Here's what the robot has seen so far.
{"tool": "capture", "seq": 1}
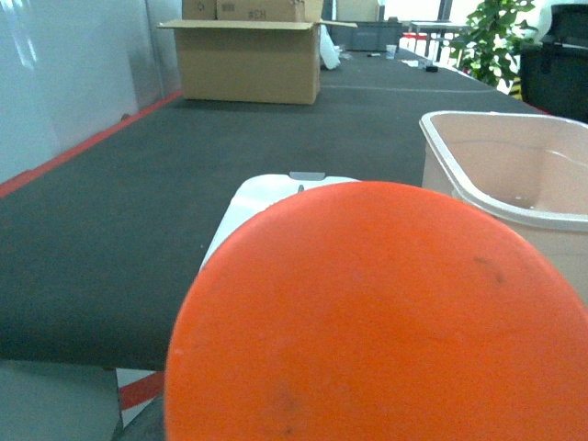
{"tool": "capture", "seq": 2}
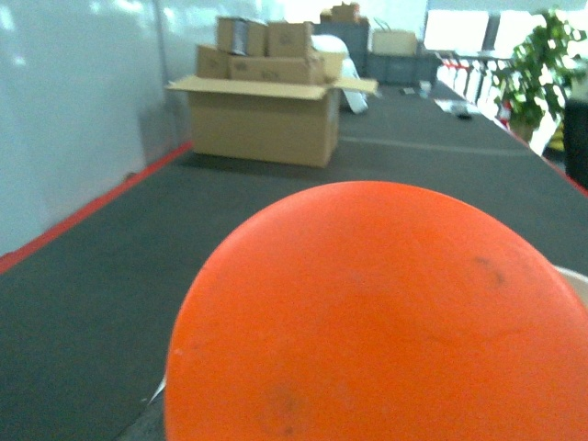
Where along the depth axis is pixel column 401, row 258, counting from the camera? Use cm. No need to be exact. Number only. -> 7
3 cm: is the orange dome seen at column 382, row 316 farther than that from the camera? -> Yep
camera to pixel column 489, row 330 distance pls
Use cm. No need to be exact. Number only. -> 6
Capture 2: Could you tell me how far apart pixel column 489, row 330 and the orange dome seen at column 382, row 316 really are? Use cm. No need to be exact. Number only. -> 2
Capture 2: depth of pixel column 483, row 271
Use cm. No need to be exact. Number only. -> 7
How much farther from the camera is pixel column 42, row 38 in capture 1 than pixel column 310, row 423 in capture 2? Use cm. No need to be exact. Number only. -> 73
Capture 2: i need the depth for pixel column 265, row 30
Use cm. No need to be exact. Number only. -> 111
